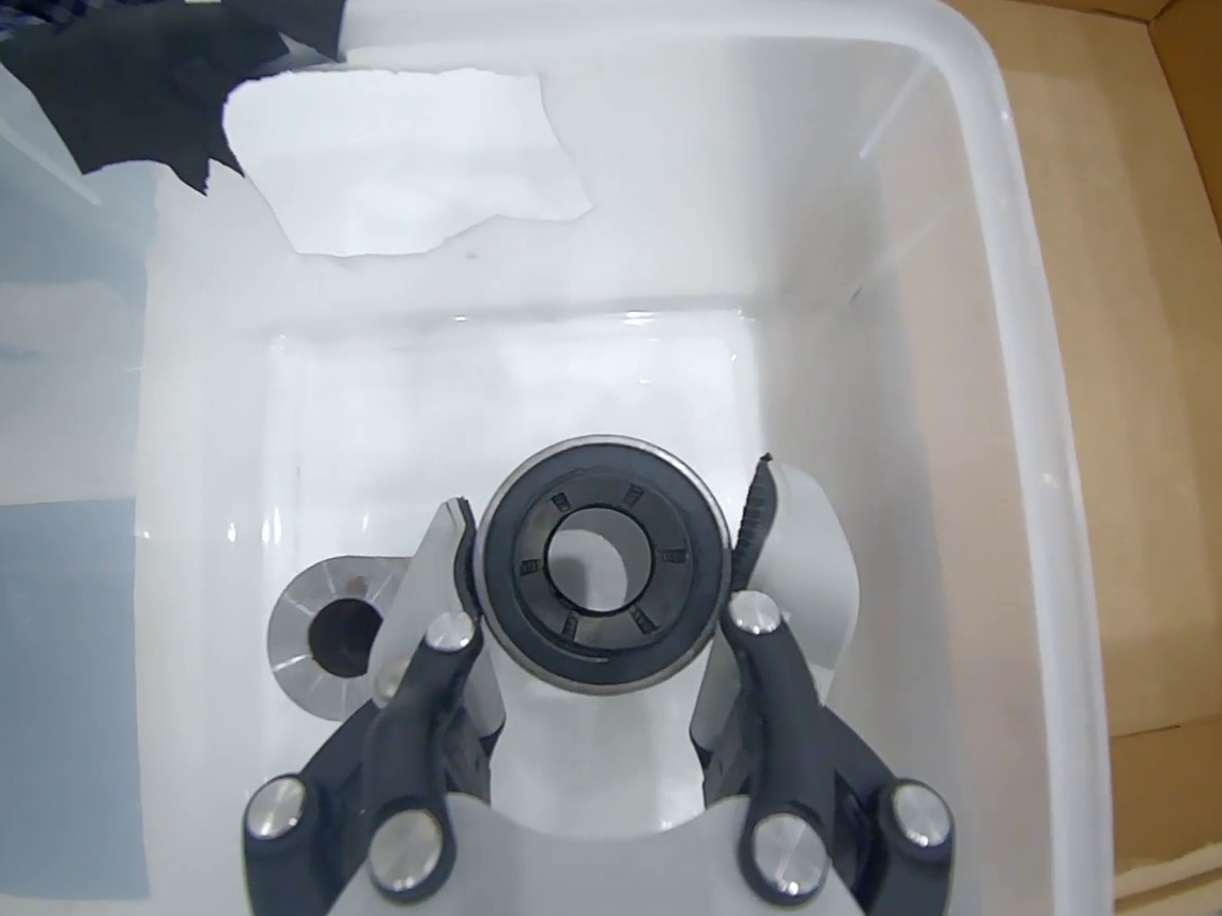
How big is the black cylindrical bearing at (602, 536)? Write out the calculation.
True size ≈ 4.9 cm
Edges: (602, 437), (602, 692)
Size in pixels = 692 - 437 = 255 px
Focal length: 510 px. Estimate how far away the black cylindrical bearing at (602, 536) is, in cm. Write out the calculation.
Distance from the camera = focal length · true size / size in pixels = 510 · 4.9 / 255 = 9.8 cm
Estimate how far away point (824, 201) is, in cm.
12.7
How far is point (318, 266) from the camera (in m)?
0.14
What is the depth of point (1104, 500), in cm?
17.7
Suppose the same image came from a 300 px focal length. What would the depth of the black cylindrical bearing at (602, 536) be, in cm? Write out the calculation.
Distance from the camera = focal length · true size / size in pixels = 300 · 4.9 / 255 = 5.8 cm
